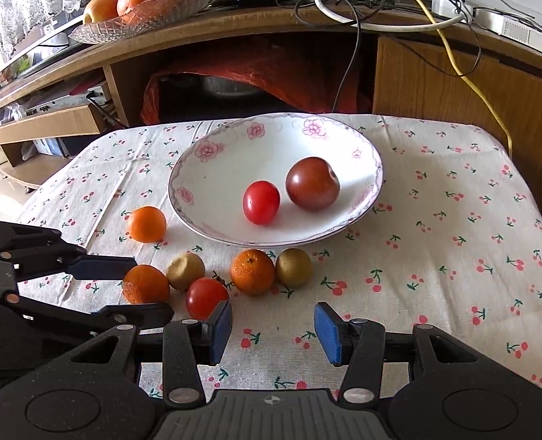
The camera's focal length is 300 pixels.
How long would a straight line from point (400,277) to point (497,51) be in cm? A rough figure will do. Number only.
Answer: 30
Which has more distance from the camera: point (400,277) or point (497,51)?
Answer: point (497,51)
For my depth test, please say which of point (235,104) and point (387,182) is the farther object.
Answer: point (235,104)
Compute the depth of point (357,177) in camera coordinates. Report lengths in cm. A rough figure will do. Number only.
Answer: 25
